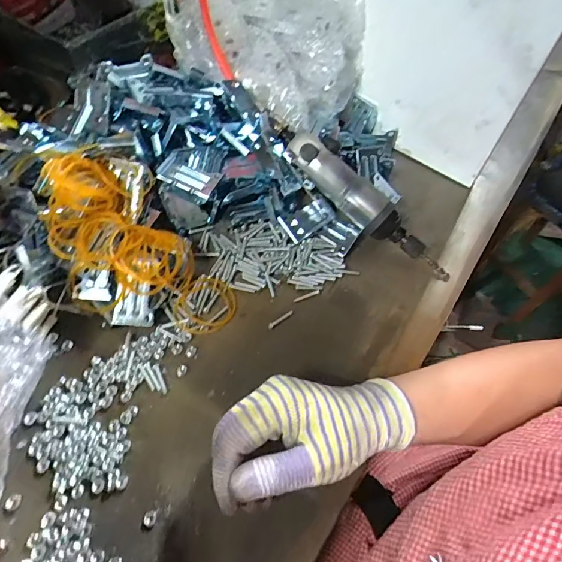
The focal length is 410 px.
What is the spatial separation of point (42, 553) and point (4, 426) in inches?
3.81

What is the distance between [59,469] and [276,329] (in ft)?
0.683

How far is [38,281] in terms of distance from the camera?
1.145ft

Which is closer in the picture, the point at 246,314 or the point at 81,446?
the point at 81,446

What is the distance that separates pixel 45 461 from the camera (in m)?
0.320

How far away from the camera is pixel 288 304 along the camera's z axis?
410 mm

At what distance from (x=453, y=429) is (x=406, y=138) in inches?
13.86

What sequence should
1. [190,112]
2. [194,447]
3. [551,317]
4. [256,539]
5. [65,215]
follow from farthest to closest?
[551,317] > [190,112] > [65,215] > [194,447] > [256,539]

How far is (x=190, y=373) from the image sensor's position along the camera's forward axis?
1.203ft

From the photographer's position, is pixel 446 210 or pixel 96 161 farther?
pixel 446 210

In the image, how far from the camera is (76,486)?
31.1 cm

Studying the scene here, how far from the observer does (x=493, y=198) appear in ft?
1.647

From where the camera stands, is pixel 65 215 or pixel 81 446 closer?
pixel 81 446

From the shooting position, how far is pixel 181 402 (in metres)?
0.352

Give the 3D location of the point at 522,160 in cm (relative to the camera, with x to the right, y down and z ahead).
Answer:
(33.1, -16.5, 56.4)

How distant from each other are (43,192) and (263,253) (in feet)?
0.711

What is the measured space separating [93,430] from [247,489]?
15.7cm

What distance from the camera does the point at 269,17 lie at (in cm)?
45.0

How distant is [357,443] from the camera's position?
0.280 m

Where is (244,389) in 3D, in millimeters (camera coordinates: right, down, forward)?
(-32, 95, 361)

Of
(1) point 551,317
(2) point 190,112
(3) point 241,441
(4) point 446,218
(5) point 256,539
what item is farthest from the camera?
(1) point 551,317

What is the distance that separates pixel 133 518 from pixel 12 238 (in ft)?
0.936

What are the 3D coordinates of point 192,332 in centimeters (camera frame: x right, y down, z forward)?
(-8.2, 4.8, 38.3)
